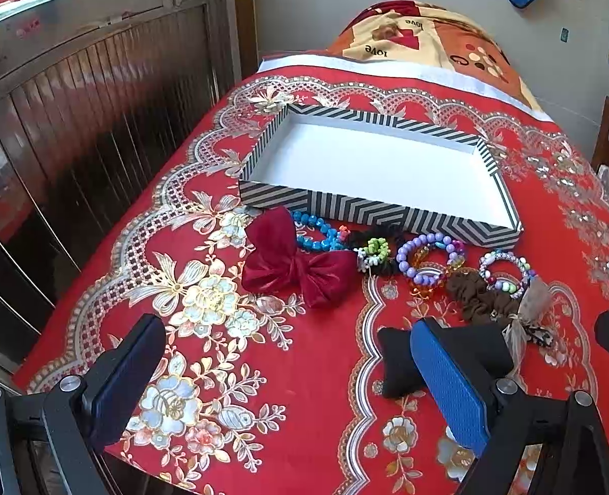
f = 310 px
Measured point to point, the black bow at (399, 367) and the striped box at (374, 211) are 0.164 m apart.
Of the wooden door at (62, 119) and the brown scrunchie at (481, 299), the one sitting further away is the wooden door.
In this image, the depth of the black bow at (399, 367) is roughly 0.215 m.
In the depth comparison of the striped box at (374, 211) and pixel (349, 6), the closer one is the striped box at (374, 211).
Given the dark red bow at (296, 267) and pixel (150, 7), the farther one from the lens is pixel (150, 7).
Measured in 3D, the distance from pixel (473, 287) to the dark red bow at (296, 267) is 0.165 m.
